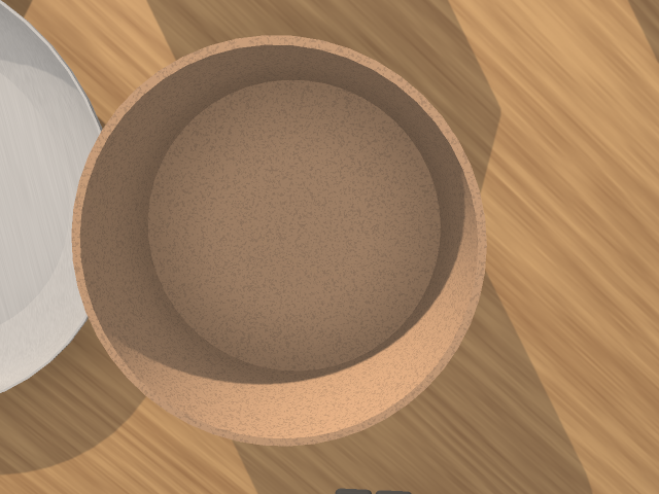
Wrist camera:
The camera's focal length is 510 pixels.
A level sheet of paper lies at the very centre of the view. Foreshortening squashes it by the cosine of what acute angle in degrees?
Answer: approximately 9 degrees
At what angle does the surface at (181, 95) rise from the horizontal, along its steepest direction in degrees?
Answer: approximately 89 degrees
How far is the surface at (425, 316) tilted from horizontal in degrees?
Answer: approximately 88 degrees
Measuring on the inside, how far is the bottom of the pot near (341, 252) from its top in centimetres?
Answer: approximately 6.7 cm
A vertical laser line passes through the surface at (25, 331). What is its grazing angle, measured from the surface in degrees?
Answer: approximately 75 degrees
